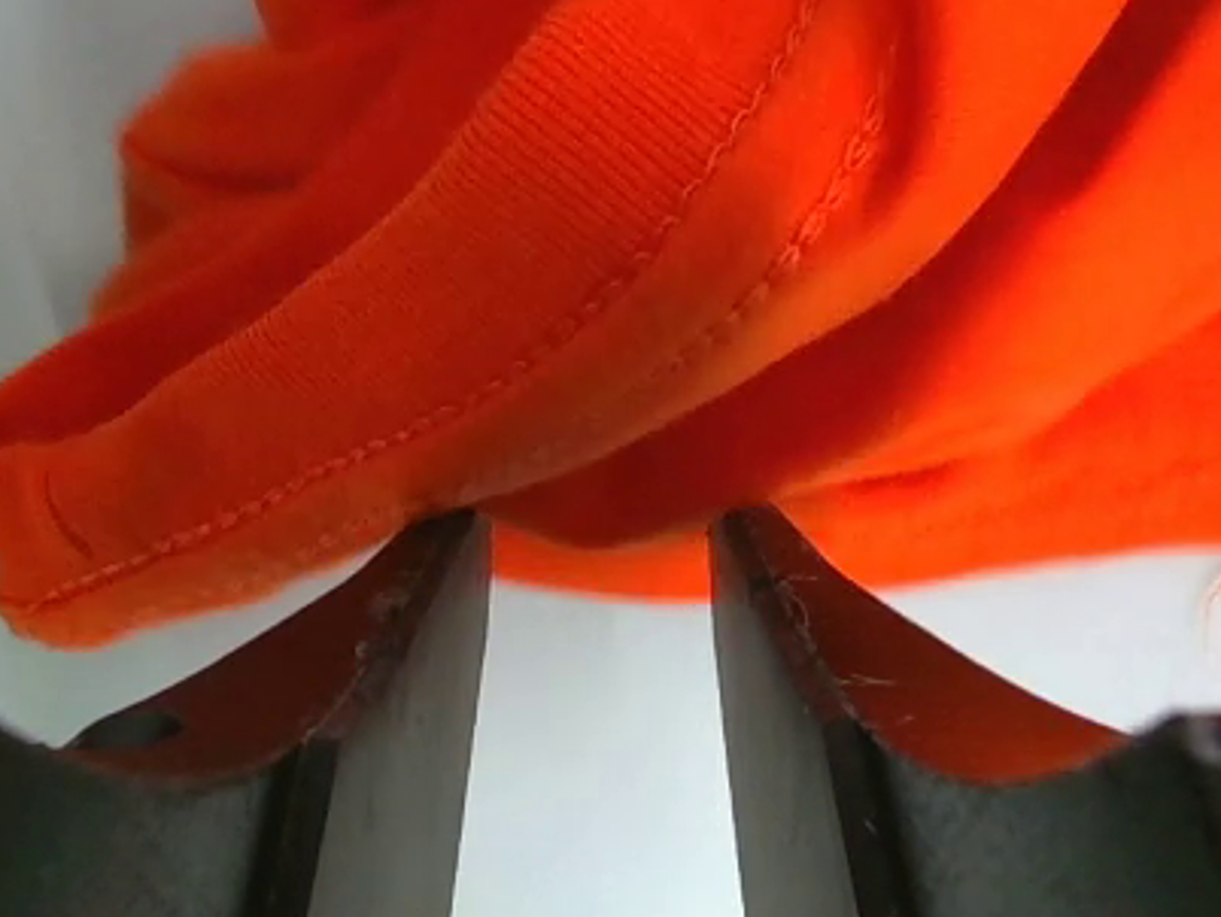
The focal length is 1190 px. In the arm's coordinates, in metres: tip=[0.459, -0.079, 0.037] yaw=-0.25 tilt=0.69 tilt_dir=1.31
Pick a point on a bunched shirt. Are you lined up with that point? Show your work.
Bunched shirt: pixel (845, 89)
Spot straight below the gripper: (594, 504)
Offset right in the picture: about 0.023 m
Offset up in the picture: about 0.050 m
Picture right, in the arm's axes = (cos(yaw), sin(yaw)) = (cos(-0.25), sin(-0.25)) = (0.969, -0.247)
Picture up, in the arm's axes = (-sin(yaw), cos(yaw)) = (0.247, 0.969)
Move = offset right * picture right + offset up * picture up = 0.023 * (0.969, -0.247) + 0.050 * (0.247, 0.969) = (0.035, 0.043) m
Target = tip + move = (0.459, -0.079) + (0.035, 0.043) = (0.494, -0.036) m
Length of the move = sqrt(0.035^2 + 0.043^2) = 0.055 m
Lined up (within 0.02 m)? 0.055 >= 0.02, so no
